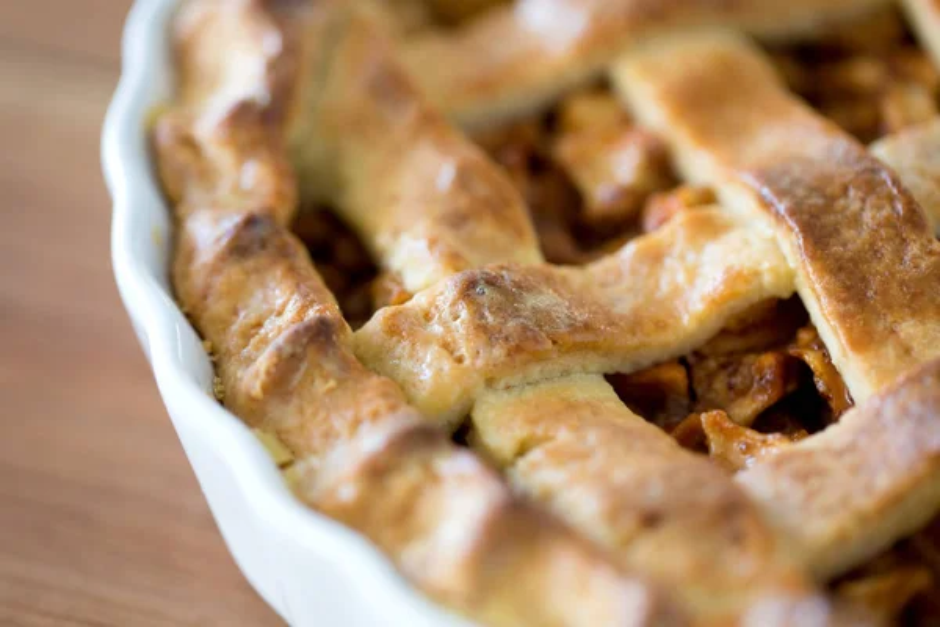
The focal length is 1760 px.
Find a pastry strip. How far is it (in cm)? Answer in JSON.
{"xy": [585, 409], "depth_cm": 27.4}
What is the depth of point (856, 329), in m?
0.280
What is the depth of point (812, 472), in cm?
25.6
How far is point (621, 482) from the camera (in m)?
0.256
